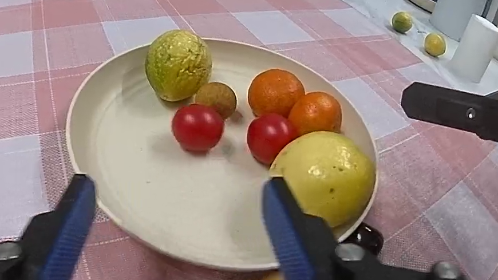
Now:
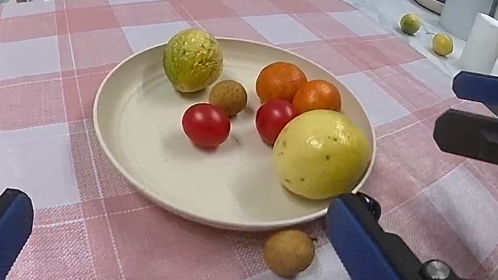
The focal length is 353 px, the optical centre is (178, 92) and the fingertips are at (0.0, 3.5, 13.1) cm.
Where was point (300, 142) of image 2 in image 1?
[301, 171]
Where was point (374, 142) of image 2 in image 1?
[376, 161]
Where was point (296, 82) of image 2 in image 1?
[293, 94]
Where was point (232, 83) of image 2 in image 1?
[220, 86]
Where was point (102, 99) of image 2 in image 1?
[77, 109]
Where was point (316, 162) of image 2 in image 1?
[318, 195]
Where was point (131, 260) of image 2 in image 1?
out of view
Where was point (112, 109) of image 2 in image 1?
[88, 119]
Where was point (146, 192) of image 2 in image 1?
[124, 223]
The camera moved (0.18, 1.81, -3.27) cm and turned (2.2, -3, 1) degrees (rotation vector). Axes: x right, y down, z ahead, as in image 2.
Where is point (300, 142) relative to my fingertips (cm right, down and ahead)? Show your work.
Same point in image 1: (301, 171)
Lens distortion: small
With the camera's turn undone = (301, 171) rotated by (-2.2, 3, -1) degrees = (325, 185)
Shift in y = 185 - 142 = 43 px
Pixels from centre = 185 - 92 = 93 px
Depth = (focal length · move down - pixels from centre · move ahead) / shift = (353 · 1.81 - 93 · (-3.27)) / 43 = (638.93 - (-304.11)) / 43 = 943.04 / 43 = 21.9 cm
Right of the camera ≈ 8.0 cm
Down from the camera ≈ 3.3 cm
Offset = (right, down, depth) - fingertips = (8.0, 3.3, 21.9) - (0.0, 3.5, 13.1) = (8.0, -0.2, 8.8) cm
Between the fingers? no
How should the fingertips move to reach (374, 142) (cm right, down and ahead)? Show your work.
Same point in image 1: (376, 161)
Lens distortion: too large to triangulate
Depth ≈ 24.2 cm
Right of the camera ≈ 15.2 cm
Down from the camera ≈ 3.9 cm
Offset = (right, down, depth) - fingertips = (15.2, 3.9, 24.2) - (0.0, 3.5, 13.1) = (15.2, 0.4, 11.1) cm
Between the fingers? no
